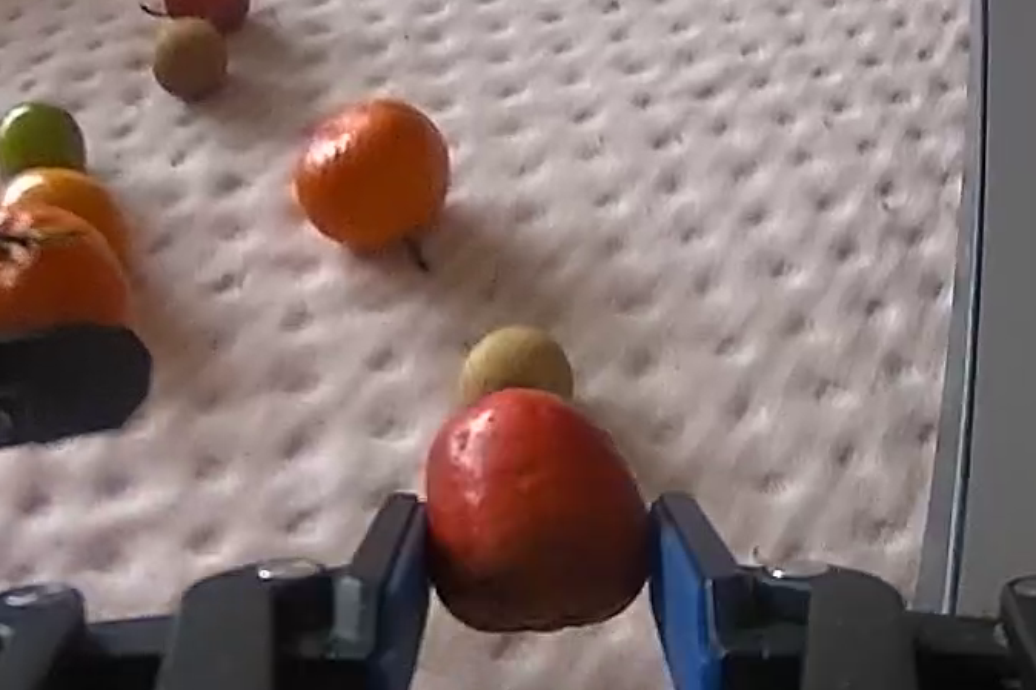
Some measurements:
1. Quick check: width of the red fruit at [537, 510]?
Roughly 2.6 centimetres.
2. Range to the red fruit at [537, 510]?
Roughly 13.0 centimetres from the viewpoint.
